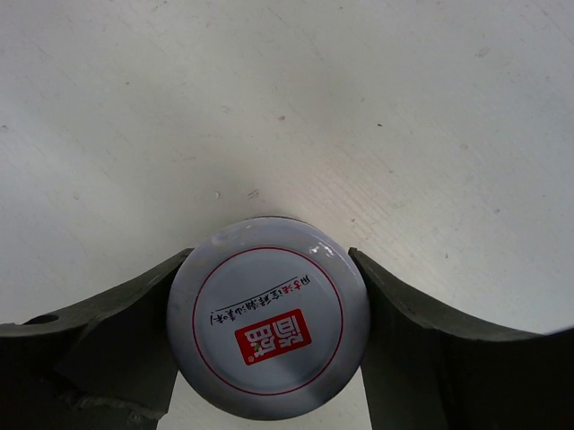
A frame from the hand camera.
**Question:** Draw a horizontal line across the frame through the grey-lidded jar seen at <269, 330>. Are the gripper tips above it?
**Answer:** Yes.

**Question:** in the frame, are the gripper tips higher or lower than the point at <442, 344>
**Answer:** In the frame, the gripper tips appear higher than the point at <442, 344>.

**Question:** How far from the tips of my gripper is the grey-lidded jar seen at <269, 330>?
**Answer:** 5.1 cm, roughly.

